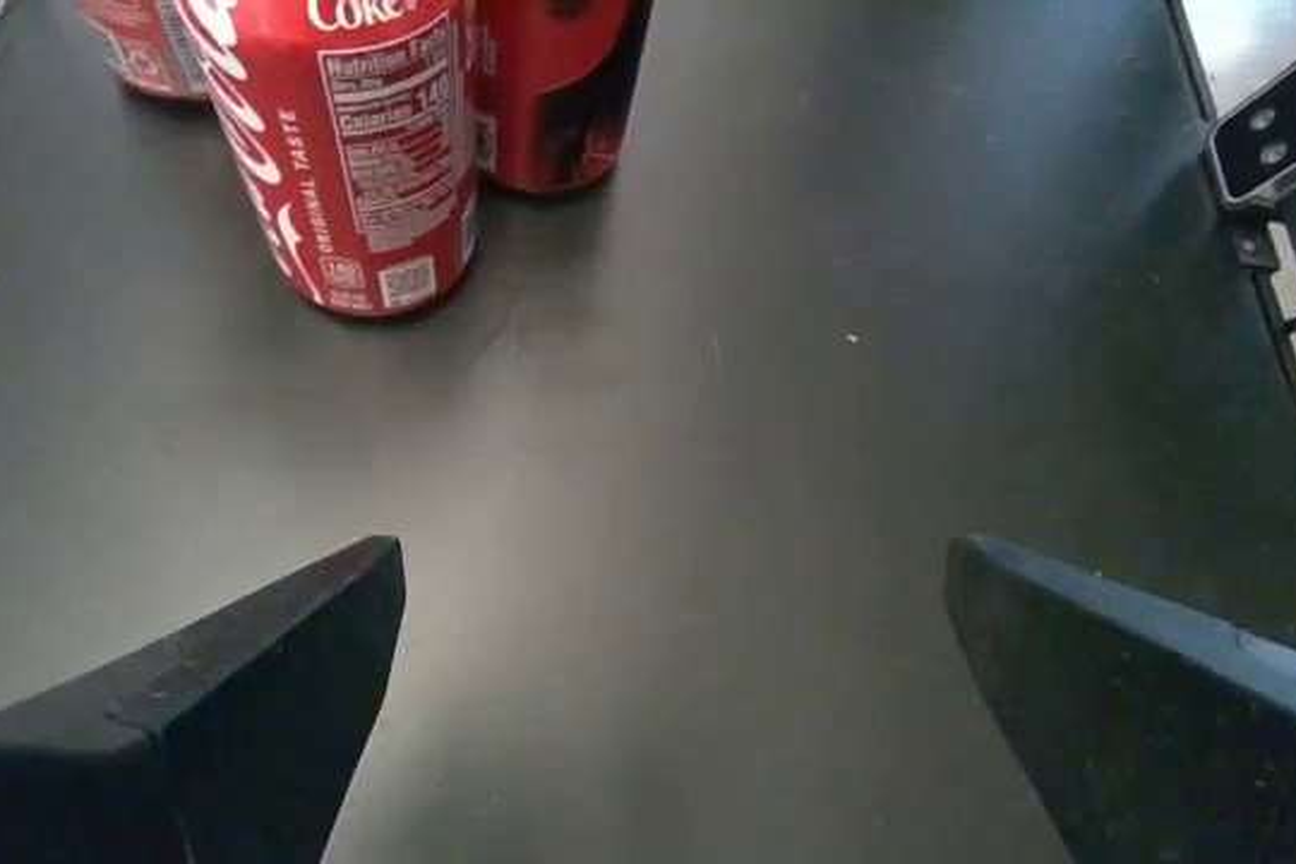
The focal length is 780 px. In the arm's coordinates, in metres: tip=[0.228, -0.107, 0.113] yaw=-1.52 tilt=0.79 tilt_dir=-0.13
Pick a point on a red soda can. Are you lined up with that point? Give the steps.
Red soda can: at (152, 58)
Spot straight below the gripper: (569, 683)
Offset right in the picture: about -0.145 m
Offset up in the picture: about 0.192 m
Picture right, in the arm's axes = (cos(yaw), sin(yaw)) = (cos(-1.52), sin(-1.52)) = (0.051, -0.999)
Picture up, in the arm's axes = (-sin(yaw), cos(yaw)) = (0.999, 0.051)
Move = offset right * picture right + offset up * picture up = -0.145 * (0.051, -0.999) + 0.192 * (0.999, 0.051) = (0.184, 0.155) m
New position = tip + move = (0.228, -0.107) + (0.184, 0.155) = (0.412, 0.048) m
Length of the move = sqrt(0.184^2 + 0.155^2) = 0.241 m
Lined up (within 0.02 m)? 0.241 >= 0.02, so no
